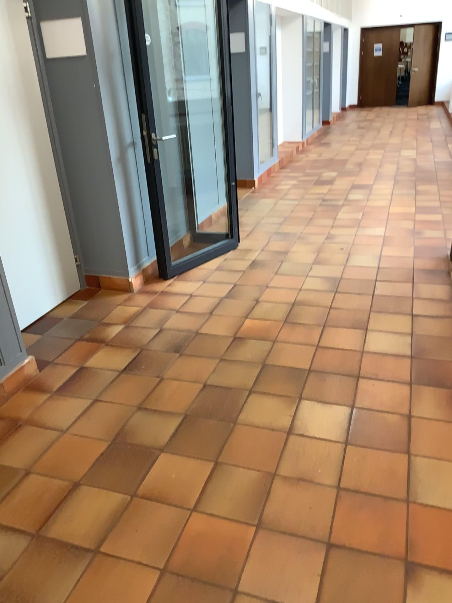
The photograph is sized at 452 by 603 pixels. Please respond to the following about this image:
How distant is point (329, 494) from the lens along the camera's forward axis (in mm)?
1884

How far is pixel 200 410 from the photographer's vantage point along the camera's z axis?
240 cm

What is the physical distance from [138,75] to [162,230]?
3.63ft

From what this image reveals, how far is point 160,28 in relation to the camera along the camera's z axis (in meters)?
3.80

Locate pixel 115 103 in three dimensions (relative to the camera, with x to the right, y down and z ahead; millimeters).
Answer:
(-743, -1296, 3391)

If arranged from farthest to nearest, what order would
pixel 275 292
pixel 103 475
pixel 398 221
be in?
pixel 398 221, pixel 275 292, pixel 103 475

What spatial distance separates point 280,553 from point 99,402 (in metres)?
1.21

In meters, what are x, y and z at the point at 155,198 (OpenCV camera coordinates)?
(-0.51, -0.71, 3.65)

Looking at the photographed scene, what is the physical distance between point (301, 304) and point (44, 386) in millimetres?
1712

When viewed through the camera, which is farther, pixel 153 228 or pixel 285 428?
pixel 153 228

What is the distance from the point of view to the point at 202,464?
2.07 metres

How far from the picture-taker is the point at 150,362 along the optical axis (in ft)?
9.30

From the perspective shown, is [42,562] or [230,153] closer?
[42,562]

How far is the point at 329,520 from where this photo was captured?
1.78 metres

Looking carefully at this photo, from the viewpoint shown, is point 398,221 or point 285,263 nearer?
point 285,263

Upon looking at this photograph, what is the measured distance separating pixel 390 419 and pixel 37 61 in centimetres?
299

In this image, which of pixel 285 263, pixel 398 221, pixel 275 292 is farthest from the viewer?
pixel 398 221

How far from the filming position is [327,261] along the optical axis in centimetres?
409

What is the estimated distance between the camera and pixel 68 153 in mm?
3398

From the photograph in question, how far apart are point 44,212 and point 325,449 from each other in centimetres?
236

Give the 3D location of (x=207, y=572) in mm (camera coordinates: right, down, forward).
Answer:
(-58, 899, 1622)

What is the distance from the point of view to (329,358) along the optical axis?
2.77 m

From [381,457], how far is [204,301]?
5.89 ft
